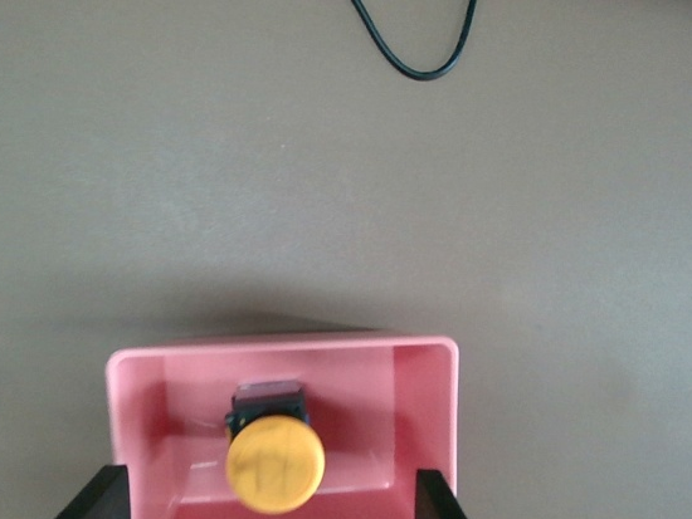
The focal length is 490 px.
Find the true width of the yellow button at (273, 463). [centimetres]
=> I'd put it at 3.7 cm.
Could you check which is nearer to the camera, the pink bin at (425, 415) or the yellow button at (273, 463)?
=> The yellow button is closest.
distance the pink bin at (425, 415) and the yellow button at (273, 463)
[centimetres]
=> Approximately 8.7 cm.
